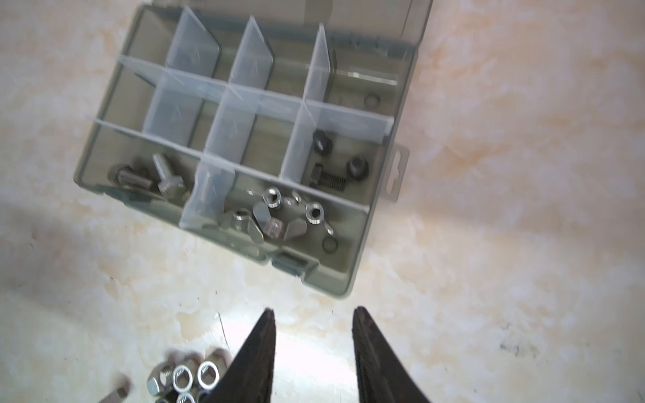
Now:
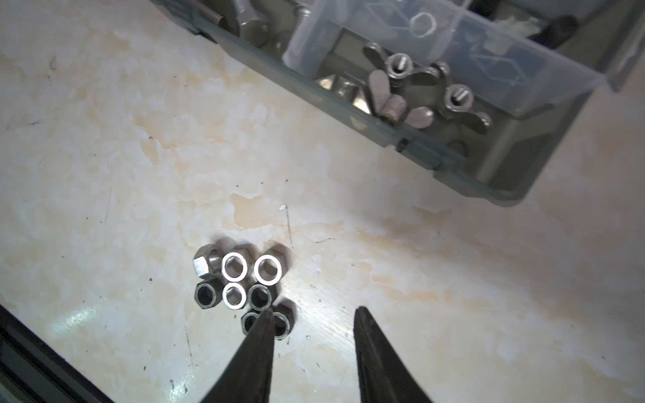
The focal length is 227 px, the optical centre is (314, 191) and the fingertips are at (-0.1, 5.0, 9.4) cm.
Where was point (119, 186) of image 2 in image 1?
[90, 324]
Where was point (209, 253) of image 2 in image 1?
[161, 371]
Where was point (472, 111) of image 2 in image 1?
[323, 222]
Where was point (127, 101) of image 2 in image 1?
[92, 252]
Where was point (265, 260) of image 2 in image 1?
[207, 366]
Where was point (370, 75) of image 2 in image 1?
[253, 208]
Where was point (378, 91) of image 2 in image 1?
[262, 218]
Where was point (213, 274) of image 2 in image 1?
[166, 390]
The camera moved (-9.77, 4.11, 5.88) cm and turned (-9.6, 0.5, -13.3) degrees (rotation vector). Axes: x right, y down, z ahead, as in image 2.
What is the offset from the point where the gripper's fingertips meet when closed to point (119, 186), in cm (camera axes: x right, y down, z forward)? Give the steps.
In image 1: (90, 324)
Lens distortion: small, but non-square pixels can throw off triangulation
Depth ≈ 22.1 cm
Right of the camera = (x - centre x) · depth / focal length = (119 - 314) · 22.1 / 227 = -19.0 cm
Down from the camera = (y - centre y) · depth / focal length = (186 - 191) · 22.1 / 227 = -0.5 cm
Offset = (right, down, depth) - fingertips = (-19.0, -0.5, 22.1) - (-0.1, 5.0, 9.4) = (-18.9, -5.5, 12.7) cm
Between the fingers? no
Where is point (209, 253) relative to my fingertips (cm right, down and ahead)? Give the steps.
In image 1: (161, 371)
Lens distortion: small
Without the rotation = (161, 371) rotated by (9.6, -0.5, 13.3) degrees = (143, 282)
Parallax in x = 143 - 209 = -66 px
Pixels from centre = 143 - 314 = -171 px
Depth = (focal length · move right - pixels from centre · move ahead) / parallax = (227 · (-9.77) - (-171) · 5.88) / (-66) = (-2217.79 - (-1005.48)) / (-66) = -1212.31 / (-66) = 18.4 cm
Right of the camera ≈ -8.5 cm
Down from the camera ≈ 4.6 cm
Offset = (right, down, depth) - fingertips = (-8.5, 4.6, 18.4) - (-0.1, 5.0, 9.4) = (-8.4, -0.4, 9.0) cm
Between the fingers? no
